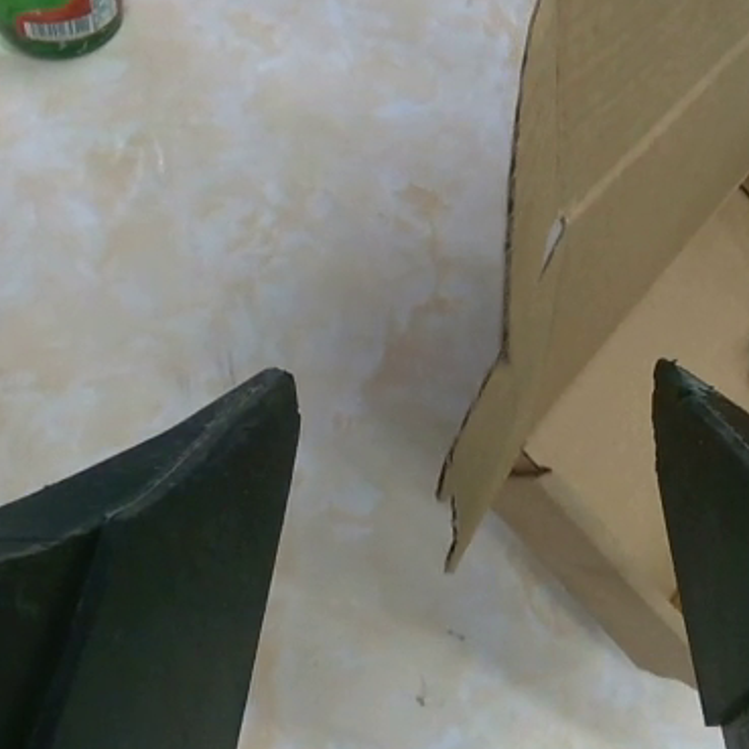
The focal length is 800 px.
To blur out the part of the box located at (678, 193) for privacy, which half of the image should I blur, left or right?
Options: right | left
right
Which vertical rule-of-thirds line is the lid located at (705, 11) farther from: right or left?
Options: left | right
left
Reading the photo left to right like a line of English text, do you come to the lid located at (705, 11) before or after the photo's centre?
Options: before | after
after
